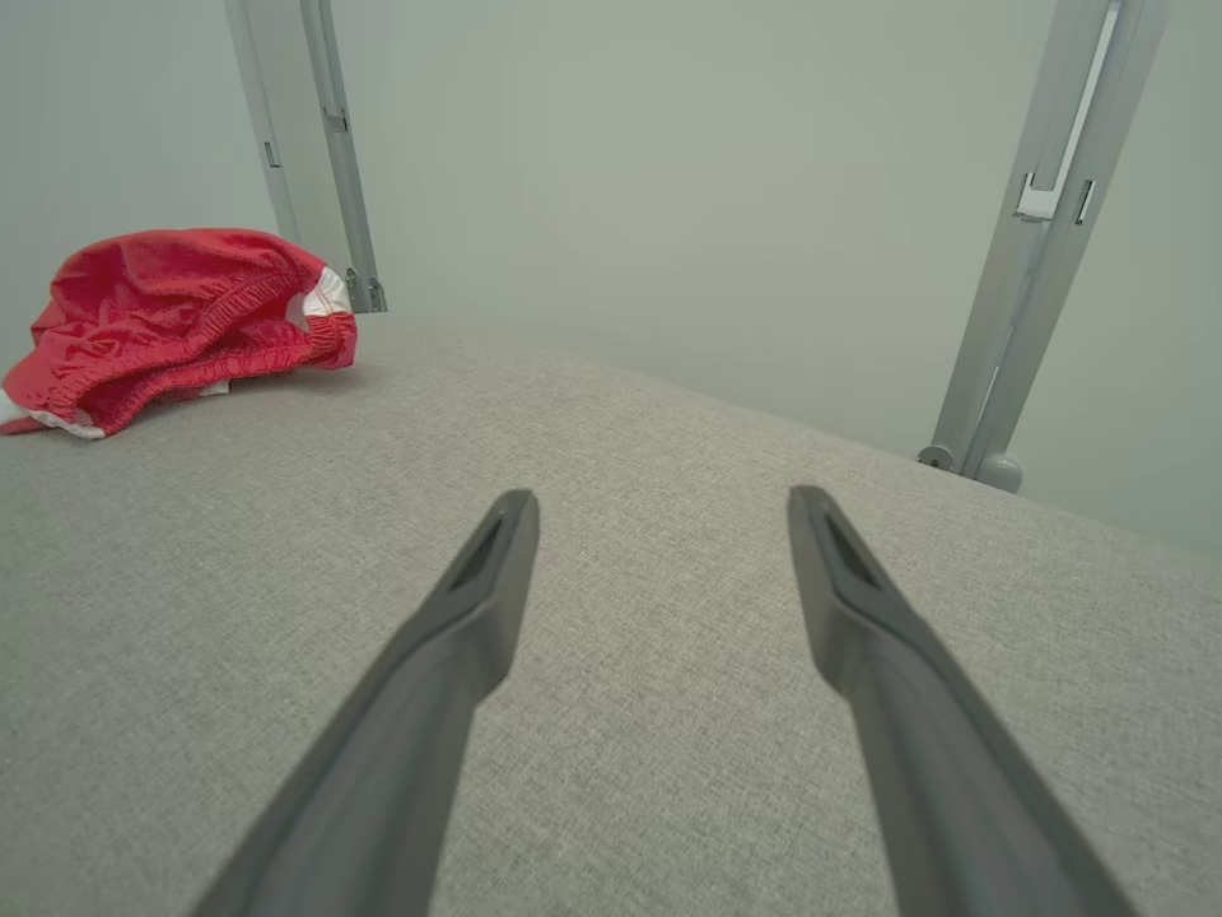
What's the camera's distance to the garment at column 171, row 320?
Roughly 40.6 centimetres.
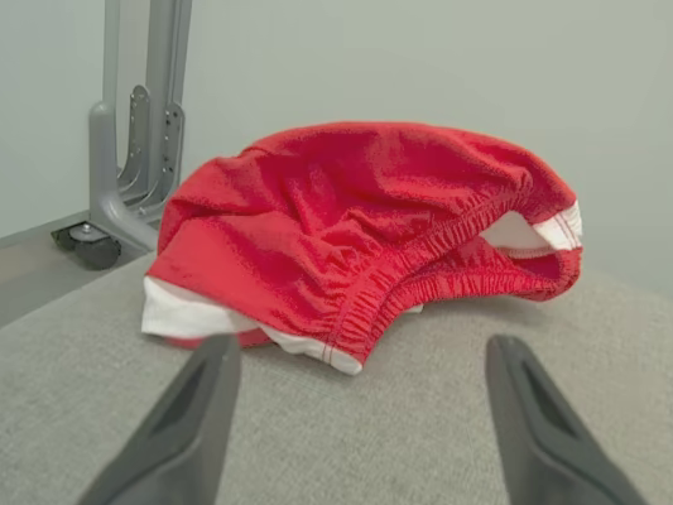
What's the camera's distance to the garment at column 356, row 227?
Roughly 33.4 centimetres.
